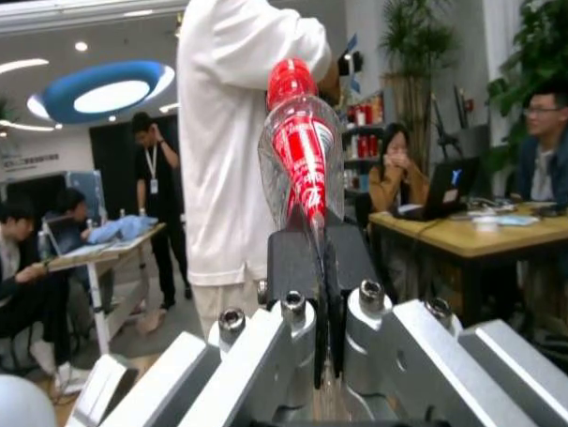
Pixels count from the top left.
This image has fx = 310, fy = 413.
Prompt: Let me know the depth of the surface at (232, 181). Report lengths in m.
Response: Maybe 0.853 m.

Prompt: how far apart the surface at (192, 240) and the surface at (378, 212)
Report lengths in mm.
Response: They're about 1503 mm apart.

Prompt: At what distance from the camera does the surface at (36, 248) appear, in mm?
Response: I'd estimate 2111 mm.

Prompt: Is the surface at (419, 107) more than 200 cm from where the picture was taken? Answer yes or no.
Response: Yes

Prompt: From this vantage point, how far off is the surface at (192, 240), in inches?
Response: The depth is 34.5 in.

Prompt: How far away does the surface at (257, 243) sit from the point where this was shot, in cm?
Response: Roughly 85.7 cm.

